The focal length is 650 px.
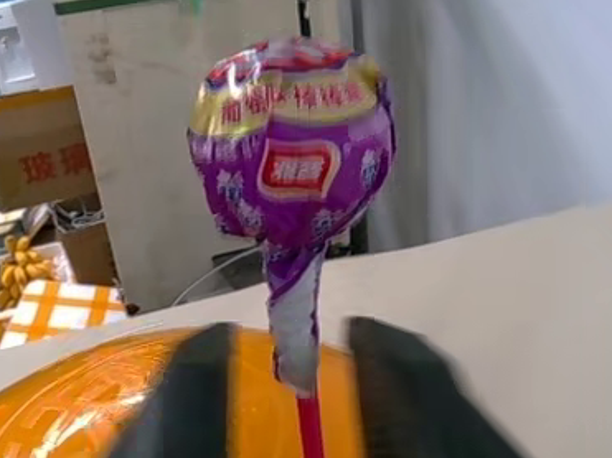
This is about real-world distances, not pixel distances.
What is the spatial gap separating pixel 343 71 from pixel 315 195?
2.0 cm

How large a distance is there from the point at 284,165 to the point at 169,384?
0.108 ft

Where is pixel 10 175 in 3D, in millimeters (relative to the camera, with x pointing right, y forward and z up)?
(-588, 1266, 108)

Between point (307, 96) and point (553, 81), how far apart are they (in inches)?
35.91

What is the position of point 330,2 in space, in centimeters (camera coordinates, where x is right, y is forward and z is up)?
(3.5, 99.8, 33.4)

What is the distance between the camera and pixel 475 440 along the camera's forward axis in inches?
2.77

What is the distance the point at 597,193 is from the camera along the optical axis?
0.893 metres

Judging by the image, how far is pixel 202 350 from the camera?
0.294ft

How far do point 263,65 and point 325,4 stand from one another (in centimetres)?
94.9

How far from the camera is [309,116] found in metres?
0.091

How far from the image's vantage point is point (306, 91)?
0.305 ft

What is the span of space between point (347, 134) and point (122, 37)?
36.05 inches

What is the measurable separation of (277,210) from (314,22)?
95.8 centimetres

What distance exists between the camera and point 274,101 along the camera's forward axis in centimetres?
9.2

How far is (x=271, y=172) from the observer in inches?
3.52

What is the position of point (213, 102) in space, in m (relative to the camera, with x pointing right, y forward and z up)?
(-0.014, 0.099, 0.019)

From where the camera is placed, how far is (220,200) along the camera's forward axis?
0.096 m

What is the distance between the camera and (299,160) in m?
0.089
